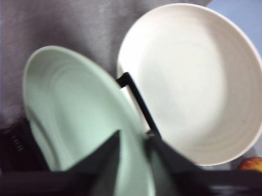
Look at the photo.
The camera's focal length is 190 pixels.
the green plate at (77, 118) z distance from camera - 227 mm.
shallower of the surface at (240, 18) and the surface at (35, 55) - The surface at (35, 55).
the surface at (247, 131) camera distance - 190 mm.
